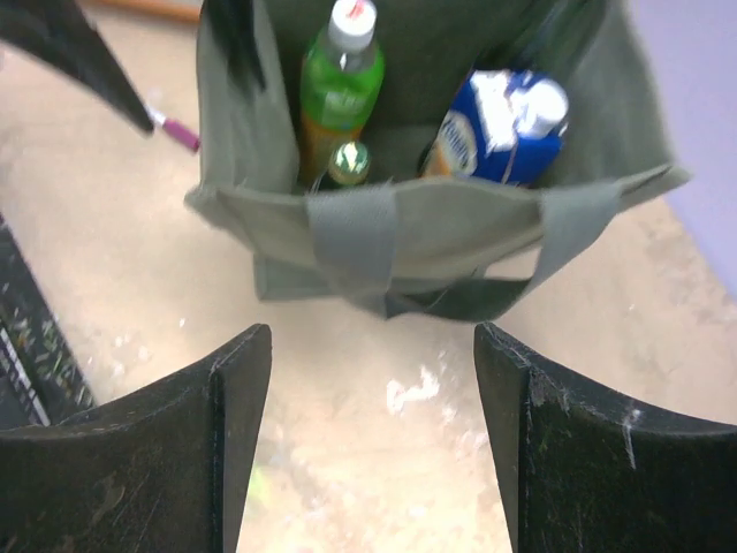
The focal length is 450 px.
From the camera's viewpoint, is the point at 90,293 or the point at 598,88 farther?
the point at 90,293

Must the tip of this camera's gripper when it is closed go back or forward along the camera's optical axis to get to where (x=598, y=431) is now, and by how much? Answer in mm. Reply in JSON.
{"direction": "back", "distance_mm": 82}

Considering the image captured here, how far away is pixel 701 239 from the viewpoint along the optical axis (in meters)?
0.593

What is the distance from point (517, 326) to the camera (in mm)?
518

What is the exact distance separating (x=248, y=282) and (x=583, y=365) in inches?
15.35

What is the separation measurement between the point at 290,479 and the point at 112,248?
11.32 inches

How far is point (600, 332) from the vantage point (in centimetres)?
54.0

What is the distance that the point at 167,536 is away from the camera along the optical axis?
78mm

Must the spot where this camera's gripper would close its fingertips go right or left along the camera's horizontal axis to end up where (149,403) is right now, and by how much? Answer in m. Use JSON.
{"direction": "left", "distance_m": 0.041}

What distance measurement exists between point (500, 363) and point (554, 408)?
35mm

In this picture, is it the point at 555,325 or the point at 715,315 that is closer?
the point at 555,325

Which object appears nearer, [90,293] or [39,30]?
[39,30]

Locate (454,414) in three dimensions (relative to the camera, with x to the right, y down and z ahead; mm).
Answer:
(83, 139, 479)

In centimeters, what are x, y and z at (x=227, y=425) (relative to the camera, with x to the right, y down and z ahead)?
(-3.5, 3.3, 10.5)

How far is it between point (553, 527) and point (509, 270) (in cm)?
46.7

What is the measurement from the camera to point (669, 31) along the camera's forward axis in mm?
515

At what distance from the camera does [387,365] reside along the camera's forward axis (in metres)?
0.476

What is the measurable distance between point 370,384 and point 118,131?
376mm

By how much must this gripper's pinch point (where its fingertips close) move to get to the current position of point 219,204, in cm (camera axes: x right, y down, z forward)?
(-7.0, -5.1, 5.6)

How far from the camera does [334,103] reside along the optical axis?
0.355 m

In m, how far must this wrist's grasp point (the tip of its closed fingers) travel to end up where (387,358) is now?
0.335

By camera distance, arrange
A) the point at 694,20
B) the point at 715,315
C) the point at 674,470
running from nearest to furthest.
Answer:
the point at 674,470
the point at 694,20
the point at 715,315

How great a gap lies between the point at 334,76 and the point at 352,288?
0.569 feet

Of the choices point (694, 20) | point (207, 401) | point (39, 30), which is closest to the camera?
point (207, 401)

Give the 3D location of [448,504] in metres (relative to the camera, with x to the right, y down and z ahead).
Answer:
(0.073, 0.225, 0.456)

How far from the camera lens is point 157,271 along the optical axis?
45.0 centimetres

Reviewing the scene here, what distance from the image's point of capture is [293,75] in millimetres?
394
